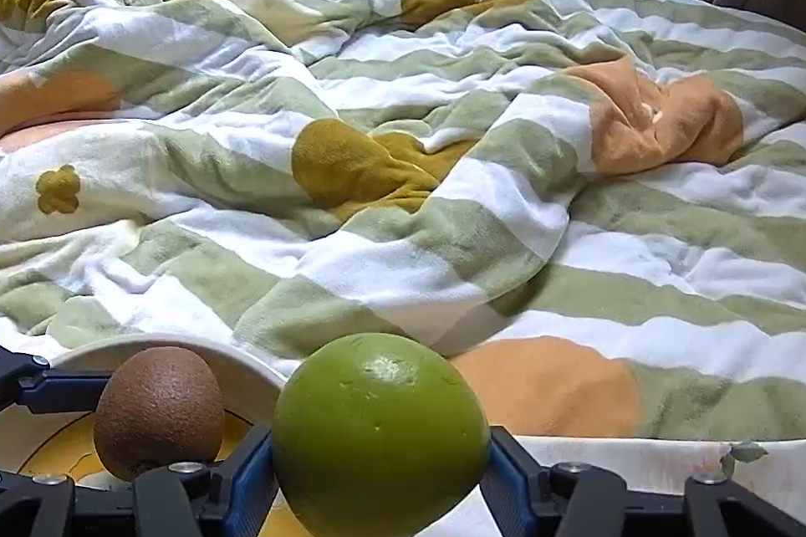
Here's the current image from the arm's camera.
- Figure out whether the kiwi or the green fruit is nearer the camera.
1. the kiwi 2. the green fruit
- 2
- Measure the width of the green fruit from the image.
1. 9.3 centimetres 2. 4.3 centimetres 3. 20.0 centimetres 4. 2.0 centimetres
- 2
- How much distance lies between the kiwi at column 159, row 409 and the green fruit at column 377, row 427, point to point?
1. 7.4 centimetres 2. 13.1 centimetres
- 2
